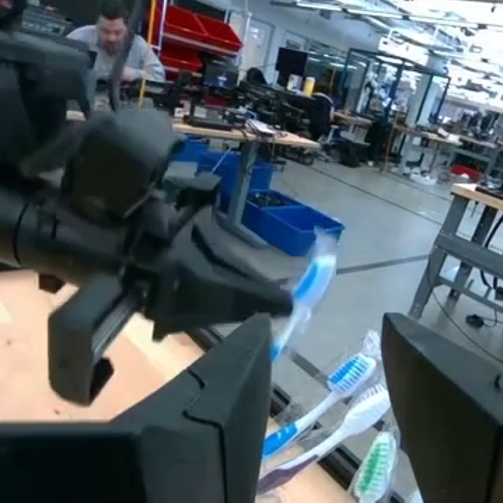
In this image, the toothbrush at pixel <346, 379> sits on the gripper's right.
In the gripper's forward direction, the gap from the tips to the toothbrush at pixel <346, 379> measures 13cm.
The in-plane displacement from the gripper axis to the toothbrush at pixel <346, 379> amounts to 3cm right and 11cm down.
